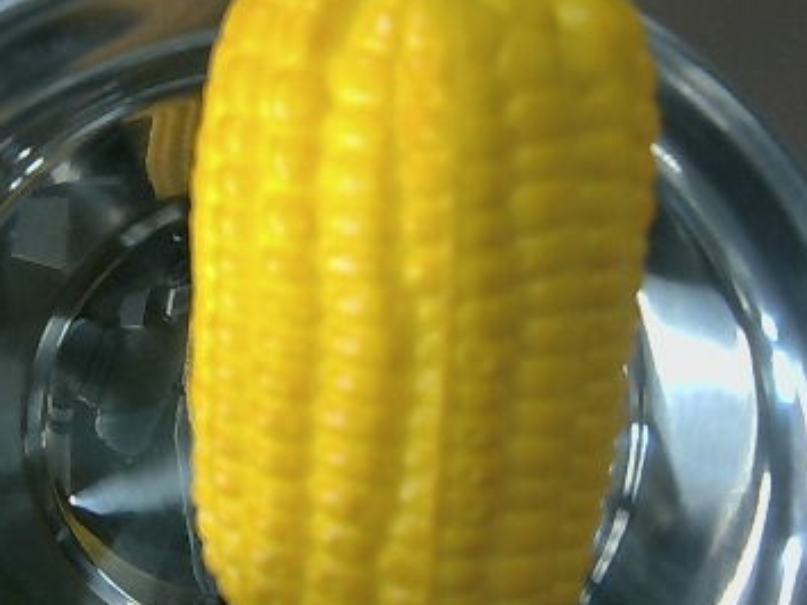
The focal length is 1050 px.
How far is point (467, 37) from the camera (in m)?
0.097
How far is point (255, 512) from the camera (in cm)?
11.0
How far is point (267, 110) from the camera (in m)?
0.102
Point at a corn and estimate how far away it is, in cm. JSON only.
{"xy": [423, 171], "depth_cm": 9.7}
